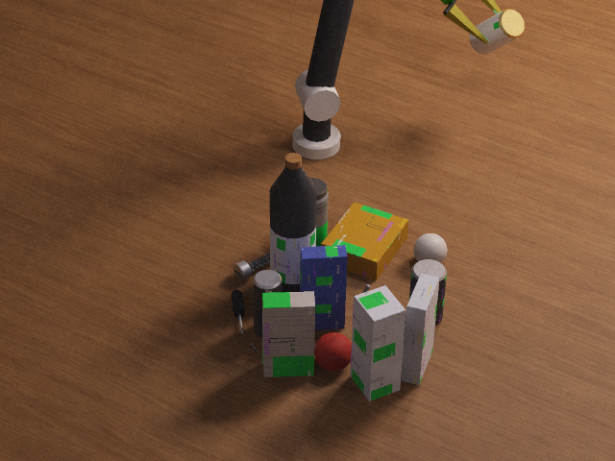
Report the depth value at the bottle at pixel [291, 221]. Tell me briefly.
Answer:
Depth: 2.70 m.
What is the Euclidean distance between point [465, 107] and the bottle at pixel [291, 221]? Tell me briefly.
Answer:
Approximately 0.79 m.
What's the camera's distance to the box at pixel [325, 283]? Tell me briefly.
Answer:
Close to 2.69 m.
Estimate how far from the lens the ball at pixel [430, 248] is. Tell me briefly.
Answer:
Depth: 2.86 m.
